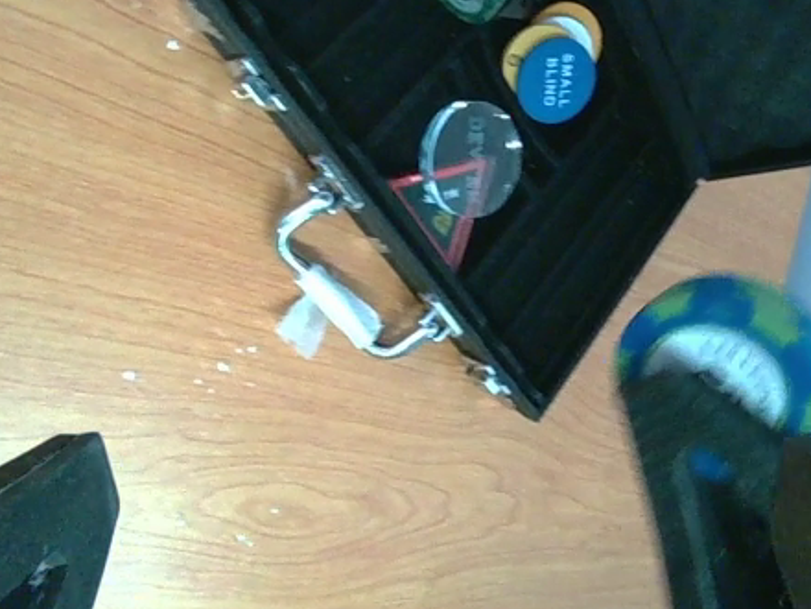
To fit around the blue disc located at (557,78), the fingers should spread 4.8 cm.
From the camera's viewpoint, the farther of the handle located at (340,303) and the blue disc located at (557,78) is the blue disc.
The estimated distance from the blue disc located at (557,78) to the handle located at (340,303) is 17.6 cm.
